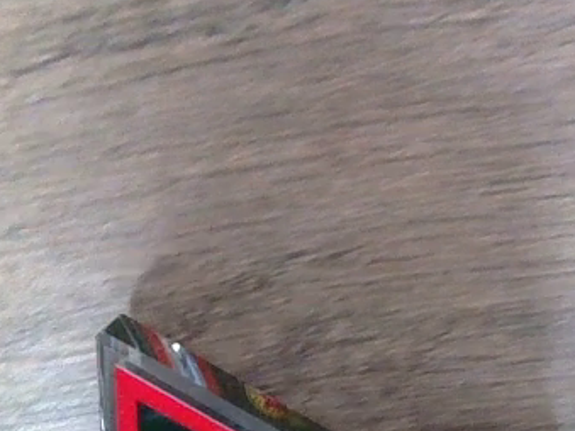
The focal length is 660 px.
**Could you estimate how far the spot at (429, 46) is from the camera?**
The depth is 8.3 centimeters.

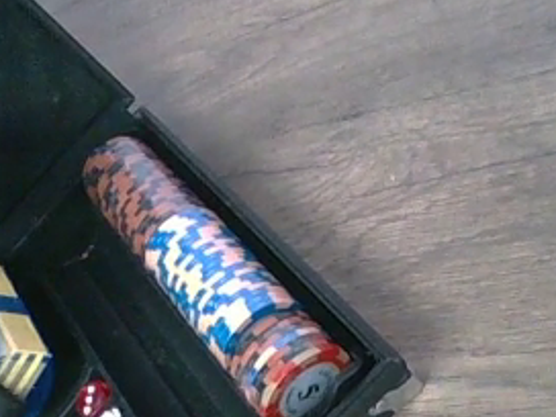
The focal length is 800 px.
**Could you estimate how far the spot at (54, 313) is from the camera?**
The depth is 39.0 centimeters.

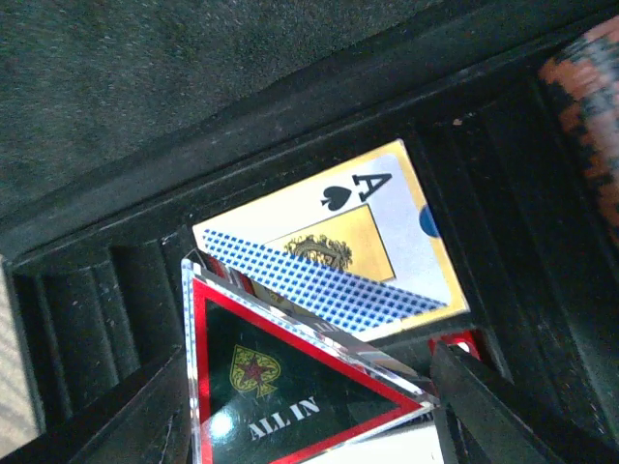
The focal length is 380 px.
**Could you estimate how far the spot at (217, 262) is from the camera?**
The depth is 9.1 centimeters.

